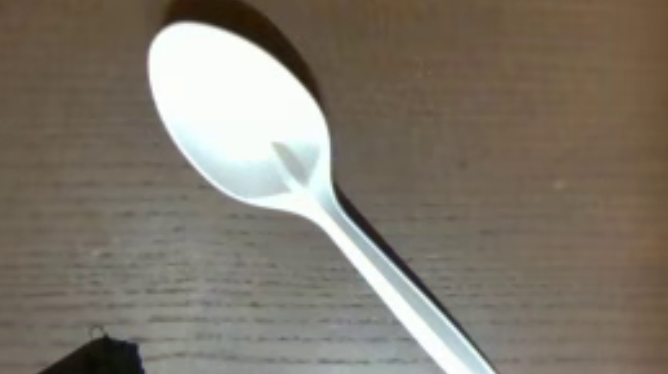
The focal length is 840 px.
Tell me the distance from the viewpoint to the spot at x=153, y=328. Report lengths in cm. Roughly is fine.
27
How far is the spot at x=483, y=197 from where the picture was taken in cm? Roughly is fine.
26
How far into the scene is the spot at x=114, y=326, counting from the camera in cm? Roughly is fine.
26
how far away is the spot at x=483, y=197 from the spot at x=297, y=99
Report lengths in cm. Roughly is fine.
7
How much distance separates the camera from the spot at x=375, y=310 in cm? Roughly is fine.
27
